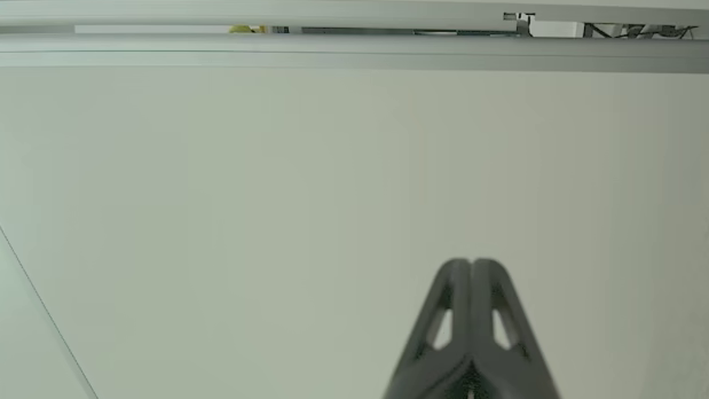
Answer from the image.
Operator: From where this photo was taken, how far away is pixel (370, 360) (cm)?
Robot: 94.3 centimeters
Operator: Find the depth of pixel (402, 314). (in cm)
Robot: 87.7 centimeters
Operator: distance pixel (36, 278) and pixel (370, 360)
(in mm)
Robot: 534 millimeters
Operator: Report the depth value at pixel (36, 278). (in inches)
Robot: 38.5 inches
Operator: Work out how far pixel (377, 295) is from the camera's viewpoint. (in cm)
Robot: 86.8 centimeters
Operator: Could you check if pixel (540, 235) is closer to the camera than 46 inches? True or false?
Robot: True
